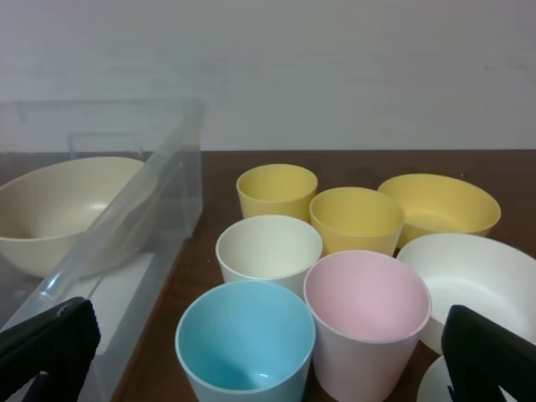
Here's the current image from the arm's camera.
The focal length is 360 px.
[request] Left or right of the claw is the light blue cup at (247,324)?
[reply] left
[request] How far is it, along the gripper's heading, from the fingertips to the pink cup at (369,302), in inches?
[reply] 5.3
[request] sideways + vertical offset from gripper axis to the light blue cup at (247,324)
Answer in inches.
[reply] left: 0.5, then down: 4.2
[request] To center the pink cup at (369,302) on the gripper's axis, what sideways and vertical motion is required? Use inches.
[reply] right: 2.9, then down: 4.1
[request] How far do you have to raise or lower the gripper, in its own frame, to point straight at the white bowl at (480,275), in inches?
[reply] down: 4.9
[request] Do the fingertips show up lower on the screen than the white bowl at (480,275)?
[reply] yes
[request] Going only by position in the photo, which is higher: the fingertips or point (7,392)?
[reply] the fingertips
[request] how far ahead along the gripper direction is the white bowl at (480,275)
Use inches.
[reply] 7.7
